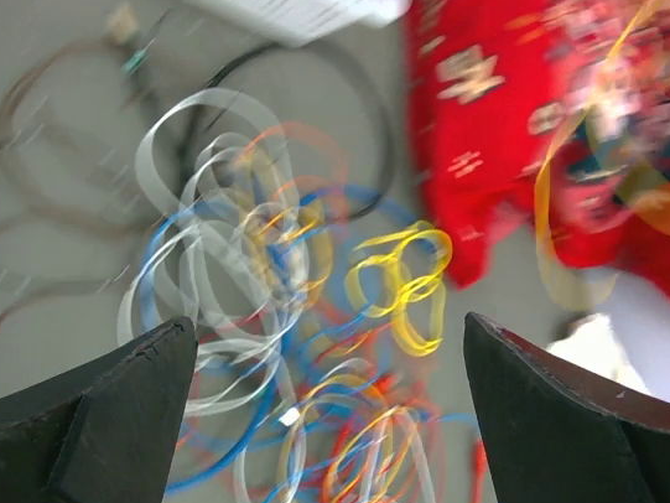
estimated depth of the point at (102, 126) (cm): 34.1
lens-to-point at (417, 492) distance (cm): 44.1
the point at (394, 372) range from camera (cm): 45.9
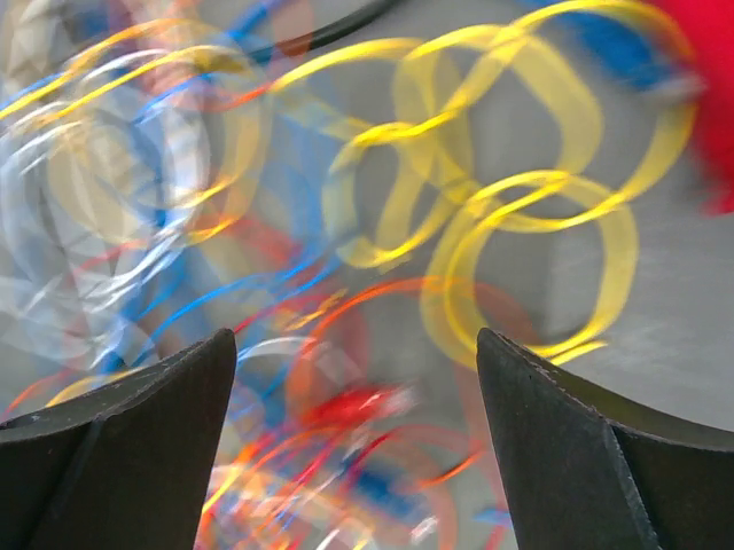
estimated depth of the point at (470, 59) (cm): 18.2
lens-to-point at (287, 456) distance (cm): 22.2
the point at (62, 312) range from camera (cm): 26.2
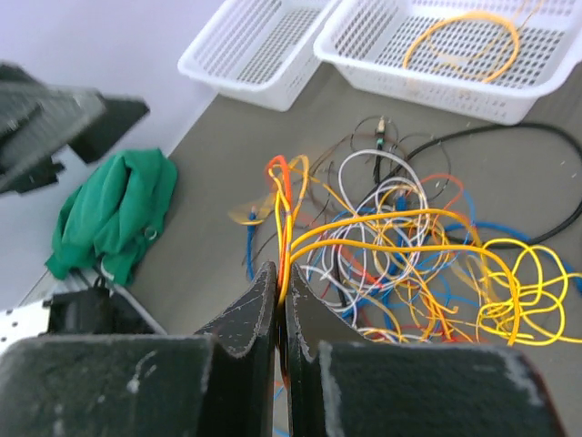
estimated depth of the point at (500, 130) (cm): 49.3
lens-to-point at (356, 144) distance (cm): 57.8
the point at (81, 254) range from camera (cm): 63.9
